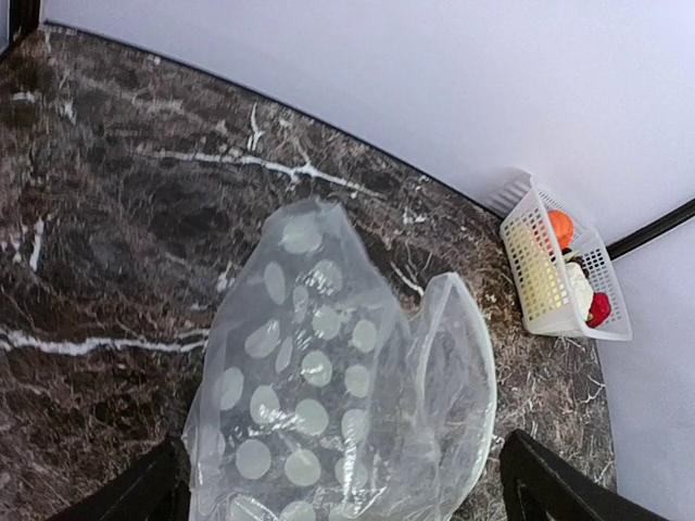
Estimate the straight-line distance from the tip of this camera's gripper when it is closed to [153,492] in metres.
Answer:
0.05

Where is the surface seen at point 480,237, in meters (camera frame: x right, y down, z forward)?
(0.218, -0.038, 0.543)

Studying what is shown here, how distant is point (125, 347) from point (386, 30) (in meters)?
0.40

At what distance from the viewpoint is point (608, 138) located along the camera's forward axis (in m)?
0.47

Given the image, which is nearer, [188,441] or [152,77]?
[188,441]

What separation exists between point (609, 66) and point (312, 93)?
0.41m

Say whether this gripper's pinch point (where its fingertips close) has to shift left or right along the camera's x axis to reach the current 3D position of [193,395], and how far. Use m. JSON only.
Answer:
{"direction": "left", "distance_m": 0.101}

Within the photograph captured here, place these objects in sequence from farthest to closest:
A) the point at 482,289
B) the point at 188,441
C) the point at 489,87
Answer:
1. the point at 482,289
2. the point at 489,87
3. the point at 188,441

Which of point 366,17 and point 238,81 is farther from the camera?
point 238,81

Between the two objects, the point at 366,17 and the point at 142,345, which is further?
the point at 366,17

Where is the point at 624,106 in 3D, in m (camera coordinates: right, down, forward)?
(0.435, -0.235, 0.414)

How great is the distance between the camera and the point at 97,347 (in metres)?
0.21

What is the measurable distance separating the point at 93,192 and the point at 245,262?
0.14 m

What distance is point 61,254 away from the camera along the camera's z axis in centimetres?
21.3

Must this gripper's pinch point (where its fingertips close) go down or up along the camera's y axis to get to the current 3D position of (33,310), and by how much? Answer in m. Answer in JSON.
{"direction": "up", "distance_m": 0.022}

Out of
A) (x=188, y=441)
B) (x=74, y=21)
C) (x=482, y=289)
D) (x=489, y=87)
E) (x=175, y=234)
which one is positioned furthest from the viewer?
(x=482, y=289)

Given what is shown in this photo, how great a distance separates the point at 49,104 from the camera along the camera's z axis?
0.794ft

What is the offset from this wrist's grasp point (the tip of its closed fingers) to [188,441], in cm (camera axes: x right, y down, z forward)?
(-10.2, 6.5, 12.2)

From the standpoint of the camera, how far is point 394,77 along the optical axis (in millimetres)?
414

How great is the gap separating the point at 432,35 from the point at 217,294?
354 millimetres

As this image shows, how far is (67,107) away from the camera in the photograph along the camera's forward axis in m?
0.25

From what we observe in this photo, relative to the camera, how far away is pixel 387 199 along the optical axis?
445 mm

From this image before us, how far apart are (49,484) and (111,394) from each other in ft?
0.25

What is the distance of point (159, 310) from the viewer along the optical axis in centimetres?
24.2

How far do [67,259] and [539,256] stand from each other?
557 millimetres

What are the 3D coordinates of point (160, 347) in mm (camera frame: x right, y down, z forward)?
(-122, 59, 232)

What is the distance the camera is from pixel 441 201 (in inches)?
20.39
